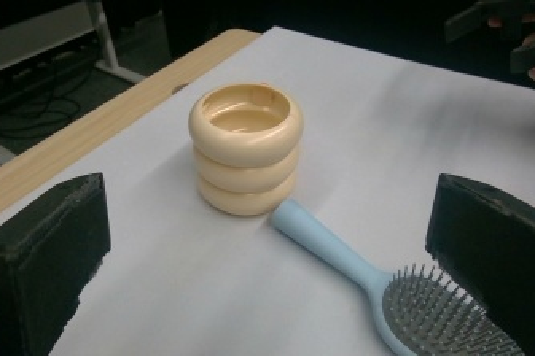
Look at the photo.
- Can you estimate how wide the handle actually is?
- ~22 mm
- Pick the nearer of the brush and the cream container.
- the brush
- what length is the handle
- ~100 mm
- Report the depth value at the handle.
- ~308 mm
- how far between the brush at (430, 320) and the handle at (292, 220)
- ~126 mm
